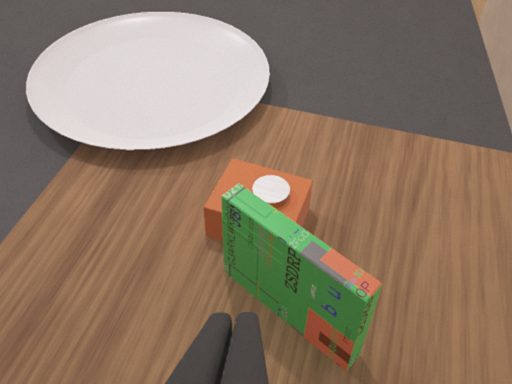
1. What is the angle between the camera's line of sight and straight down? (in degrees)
43
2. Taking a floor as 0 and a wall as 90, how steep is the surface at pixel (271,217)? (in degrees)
0
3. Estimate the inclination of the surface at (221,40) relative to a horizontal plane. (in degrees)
25
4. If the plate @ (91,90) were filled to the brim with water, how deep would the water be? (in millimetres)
16
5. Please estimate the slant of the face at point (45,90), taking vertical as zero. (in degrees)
64
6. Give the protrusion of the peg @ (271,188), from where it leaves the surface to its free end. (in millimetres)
7
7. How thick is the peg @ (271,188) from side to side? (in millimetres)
27
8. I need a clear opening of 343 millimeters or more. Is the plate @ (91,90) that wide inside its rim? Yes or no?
no
